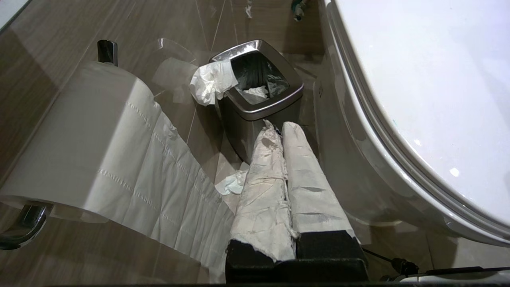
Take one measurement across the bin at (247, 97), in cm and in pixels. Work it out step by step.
Physical span: about 22.3 cm
Edge pixels: (220, 118), (291, 65)
Span in pixels = sqrt((291 - 220)^2 + (118 - 65)^2) = 89 px
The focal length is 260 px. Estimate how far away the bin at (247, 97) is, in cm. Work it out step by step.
Distance from the camera = focal length * physical span / span in pixels = 260 * 22.3 / 89 = 65.1 cm
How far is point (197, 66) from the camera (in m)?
0.590
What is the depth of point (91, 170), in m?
0.157
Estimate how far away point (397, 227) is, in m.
0.694
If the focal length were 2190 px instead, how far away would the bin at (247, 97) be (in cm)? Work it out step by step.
Distance from the camera = focal length * physical span / span in pixels = 2190 * 22.3 / 89 = 548.7 cm
